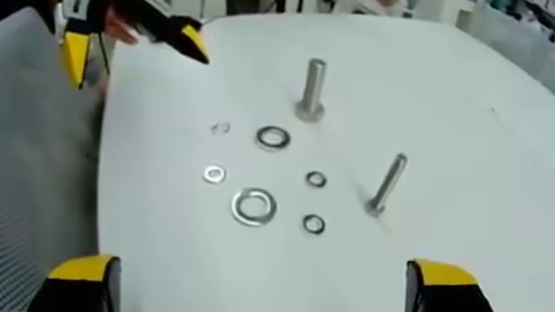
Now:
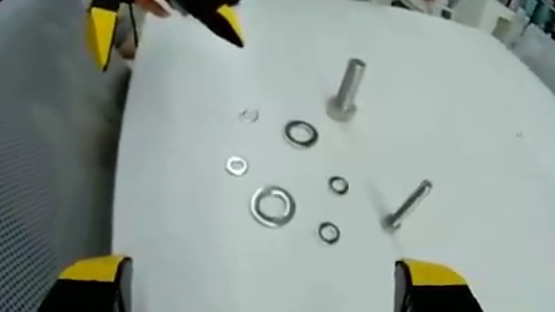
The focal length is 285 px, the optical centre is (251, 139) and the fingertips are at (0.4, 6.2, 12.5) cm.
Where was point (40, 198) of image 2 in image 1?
[26, 219]
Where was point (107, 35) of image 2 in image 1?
[81, 58]
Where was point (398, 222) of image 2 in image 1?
[381, 205]
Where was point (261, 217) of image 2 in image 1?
[244, 218]
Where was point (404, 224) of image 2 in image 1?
[387, 205]
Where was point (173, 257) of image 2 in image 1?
[161, 265]
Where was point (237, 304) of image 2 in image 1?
[230, 303]
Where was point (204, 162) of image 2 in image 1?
[182, 174]
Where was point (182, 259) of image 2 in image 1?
[171, 265]
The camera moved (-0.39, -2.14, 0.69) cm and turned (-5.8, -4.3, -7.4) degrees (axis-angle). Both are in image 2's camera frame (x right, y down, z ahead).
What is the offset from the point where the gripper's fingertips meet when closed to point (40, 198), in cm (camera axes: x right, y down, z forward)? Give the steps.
Match in image 1: (26, 219)
Lens distortion: noticeable, but triangulation still works here
Corrected for the turn = (26, 219) rotated by (5.8, 4.3, 7.4) degrees = (56, 159)
Shift in y = 159 - 198 = -39 px
Pixels from centre = 159 - 139 = 20 px
Depth = (focal length × move down - pixels from centre × move ahead) / shift = (285 × (-2.14) - 20 × 0.69) / (-39) = (-609.9 - 13.8) / (-39) = -623.7 / (-39) = 16.0 cm
Right of the camera ≈ -15.1 cm
Down from the camera ≈ 4.3 cm
Offset = (right, down, depth) - fingertips = (-15.1, 4.3, 16.0) - (0.4, 6.2, 12.5) = (-15.5, -1.9, 3.5) cm
Would the fingertips close on that exact spot? no
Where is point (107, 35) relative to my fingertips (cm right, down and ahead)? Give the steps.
Match in image 1: (81, 58)
Lens distortion: too large to triangulate
Depth by eye ≈ 16.4 cm
Right of the camera ≈ -9.6 cm
Down from the camera ≈ -6.9 cm
Offset = (right, down, depth) - fingertips = (-9.6, -6.9, 16.4) - (0.4, 6.2, 12.5) = (-10.0, -13.1, 3.9) cm
Would the fingertips close on that exact spot? no
